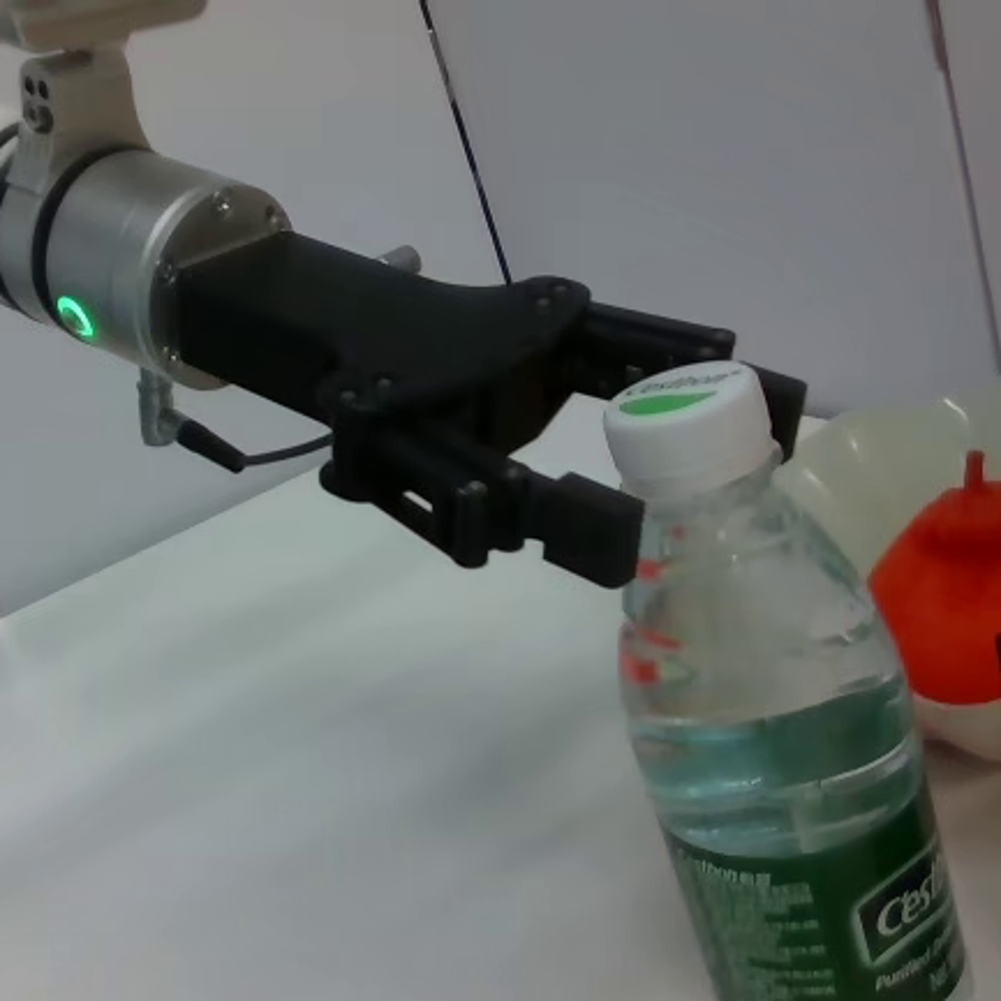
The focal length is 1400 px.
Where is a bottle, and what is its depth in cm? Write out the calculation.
Location: (796, 798)
Edge pixels: (643, 775), (911, 716)
Size in the image = √((911 − 643)² + (775 − 716)²) = 274 px
Real size ≈ 5.8 cm
Distance from the camera = focal length × real size / size in the image = 1400 × 5.8 / 274 = 29.6 cm
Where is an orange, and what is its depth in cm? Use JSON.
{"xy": [969, 581], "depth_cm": 42.1}
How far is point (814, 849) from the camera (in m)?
0.299
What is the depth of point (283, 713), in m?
0.623
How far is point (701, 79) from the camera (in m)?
0.682
